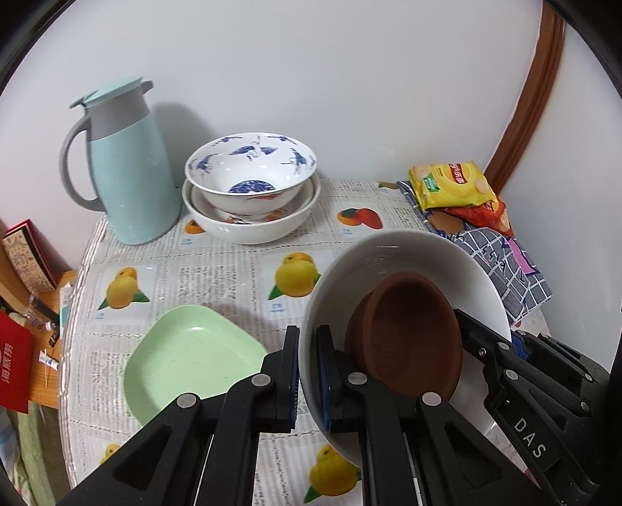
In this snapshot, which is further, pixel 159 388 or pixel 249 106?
pixel 249 106

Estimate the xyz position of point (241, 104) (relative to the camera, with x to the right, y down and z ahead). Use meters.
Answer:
(-0.110, -0.245, 0.329)

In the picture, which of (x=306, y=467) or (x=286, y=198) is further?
(x=286, y=198)

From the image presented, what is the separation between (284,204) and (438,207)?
340 millimetres

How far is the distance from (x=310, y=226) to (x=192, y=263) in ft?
0.607

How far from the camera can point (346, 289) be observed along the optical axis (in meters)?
0.117

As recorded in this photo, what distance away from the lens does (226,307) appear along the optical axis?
26.8cm

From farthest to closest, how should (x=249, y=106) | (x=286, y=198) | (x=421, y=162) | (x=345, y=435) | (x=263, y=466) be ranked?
(x=421, y=162) → (x=249, y=106) → (x=286, y=198) → (x=263, y=466) → (x=345, y=435)

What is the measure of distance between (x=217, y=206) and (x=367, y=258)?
228mm

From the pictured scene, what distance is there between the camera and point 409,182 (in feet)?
1.615

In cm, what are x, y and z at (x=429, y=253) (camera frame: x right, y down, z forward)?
(6.8, -0.1, 12.7)

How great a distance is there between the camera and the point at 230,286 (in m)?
0.286

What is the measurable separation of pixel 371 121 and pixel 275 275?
1.119ft

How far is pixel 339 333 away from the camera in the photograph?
12.0cm

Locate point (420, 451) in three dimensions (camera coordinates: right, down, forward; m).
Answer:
(0.035, 0.060, 0.050)

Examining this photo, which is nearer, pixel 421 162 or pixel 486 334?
pixel 486 334

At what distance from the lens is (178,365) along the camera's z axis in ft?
0.669

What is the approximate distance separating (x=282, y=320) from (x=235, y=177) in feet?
0.786

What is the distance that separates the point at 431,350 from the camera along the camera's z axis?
0.115 metres

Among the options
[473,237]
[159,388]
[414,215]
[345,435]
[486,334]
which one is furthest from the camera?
[414,215]

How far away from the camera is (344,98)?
1.179ft

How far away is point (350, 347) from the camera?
0.098 metres

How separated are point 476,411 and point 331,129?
0.449 m
